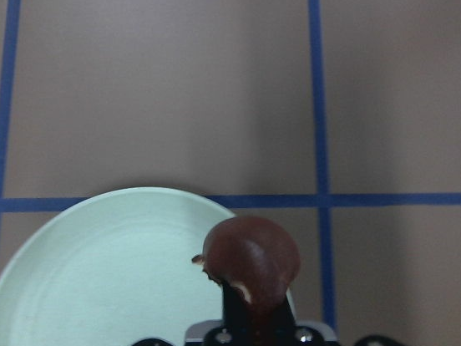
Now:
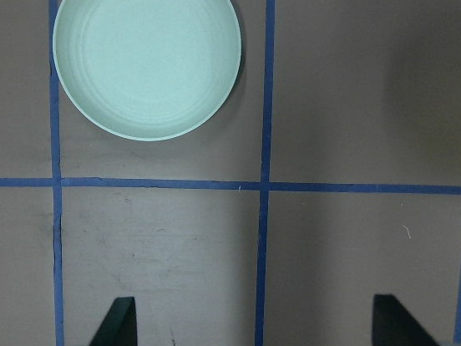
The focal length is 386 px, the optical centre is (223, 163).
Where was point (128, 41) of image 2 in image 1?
[111, 320]
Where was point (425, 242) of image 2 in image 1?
out of view
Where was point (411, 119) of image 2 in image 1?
out of view
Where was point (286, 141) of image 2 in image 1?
out of view
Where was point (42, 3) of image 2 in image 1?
out of view
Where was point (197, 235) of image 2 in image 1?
out of view
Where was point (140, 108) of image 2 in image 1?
out of view
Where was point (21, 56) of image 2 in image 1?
out of view
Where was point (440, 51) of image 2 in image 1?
out of view
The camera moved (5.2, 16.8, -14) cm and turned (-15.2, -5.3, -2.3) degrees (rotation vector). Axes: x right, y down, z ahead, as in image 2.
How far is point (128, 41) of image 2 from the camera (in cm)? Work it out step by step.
Match in image 1: (111, 320)
Lens distortion: small
Corrected for the turn = (111, 320) rotated by (15.2, 5.3, 2.3) degrees = (151, 204)
Shift in y = 204 - 41 = 163 px
Pixels from centre = 204 - 163 = 41 px
Depth = (focal length × move down - pixels from centre × move ahead) / shift = (386 × 16.8 - 41 × (-14)) / 163 = (6484.8 - (-574)) / 163 = 7058.8 / 163 = 43.3 cm
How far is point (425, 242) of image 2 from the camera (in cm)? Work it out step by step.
Match in image 1: out of view, so can't triangulate
Depth ≈ 45.7 cm
